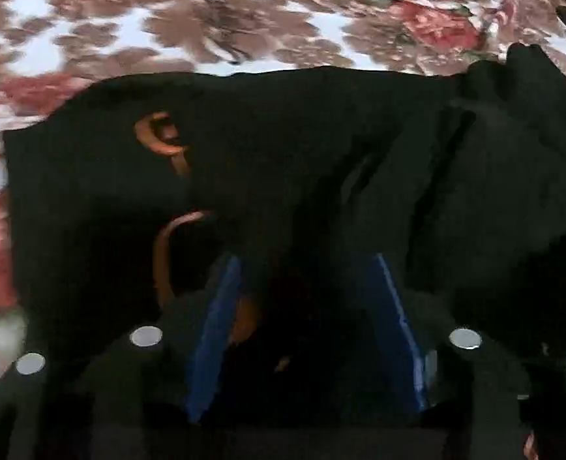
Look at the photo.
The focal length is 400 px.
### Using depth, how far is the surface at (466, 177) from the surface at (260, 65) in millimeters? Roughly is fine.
257

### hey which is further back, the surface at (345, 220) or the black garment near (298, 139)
black garment near (298, 139)

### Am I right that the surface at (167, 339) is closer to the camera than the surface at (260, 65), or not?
yes

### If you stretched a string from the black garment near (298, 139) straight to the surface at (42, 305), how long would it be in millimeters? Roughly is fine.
210

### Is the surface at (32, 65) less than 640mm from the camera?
yes

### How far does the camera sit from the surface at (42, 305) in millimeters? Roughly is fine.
220

